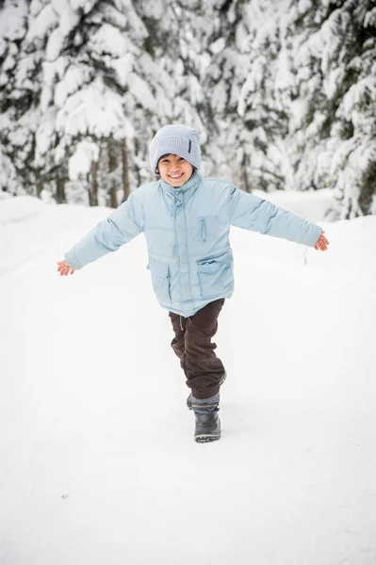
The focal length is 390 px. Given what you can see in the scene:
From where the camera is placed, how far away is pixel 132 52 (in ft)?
43.1

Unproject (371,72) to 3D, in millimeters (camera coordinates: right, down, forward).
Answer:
(3404, -3884, 7211)

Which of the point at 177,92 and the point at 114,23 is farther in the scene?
the point at 177,92

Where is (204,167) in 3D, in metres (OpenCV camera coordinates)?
(0.78, -5.63, 19.00)

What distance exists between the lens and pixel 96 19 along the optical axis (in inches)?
495

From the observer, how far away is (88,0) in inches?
482

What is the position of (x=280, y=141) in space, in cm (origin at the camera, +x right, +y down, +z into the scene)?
(404, -616, 1703)

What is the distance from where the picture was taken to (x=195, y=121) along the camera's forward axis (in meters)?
16.5

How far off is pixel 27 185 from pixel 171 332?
1567 centimetres

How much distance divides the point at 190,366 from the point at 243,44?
16.5 m

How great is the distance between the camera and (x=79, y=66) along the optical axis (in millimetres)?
12953

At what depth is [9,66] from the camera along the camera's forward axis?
47.1 feet

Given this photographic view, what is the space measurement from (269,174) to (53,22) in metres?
10.2

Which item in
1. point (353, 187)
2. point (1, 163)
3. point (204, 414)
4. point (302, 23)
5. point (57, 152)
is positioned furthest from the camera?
point (1, 163)

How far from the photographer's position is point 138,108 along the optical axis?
14148 millimetres

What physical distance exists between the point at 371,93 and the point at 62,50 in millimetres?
10540

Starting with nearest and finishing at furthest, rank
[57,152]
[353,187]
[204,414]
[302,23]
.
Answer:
[204,414] → [353,187] → [302,23] → [57,152]

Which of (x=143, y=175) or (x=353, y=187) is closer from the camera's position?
(x=353, y=187)

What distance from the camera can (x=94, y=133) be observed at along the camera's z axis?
1239cm

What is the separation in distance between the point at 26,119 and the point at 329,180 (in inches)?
465

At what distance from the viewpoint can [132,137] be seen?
1295 cm

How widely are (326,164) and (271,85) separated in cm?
673

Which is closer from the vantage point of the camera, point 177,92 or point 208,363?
point 208,363
